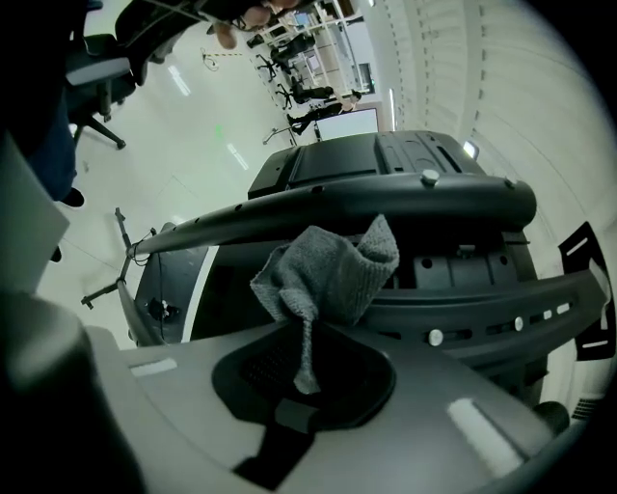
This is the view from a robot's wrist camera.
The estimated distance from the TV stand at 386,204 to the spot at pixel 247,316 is 22.1 centimeters.
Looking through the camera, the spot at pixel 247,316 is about 19.1 centimeters away.
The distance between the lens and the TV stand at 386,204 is 10.5 centimeters.
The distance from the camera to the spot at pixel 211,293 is 23.4 centimeters.
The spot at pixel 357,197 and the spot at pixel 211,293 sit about 28.3 centimeters from each other.
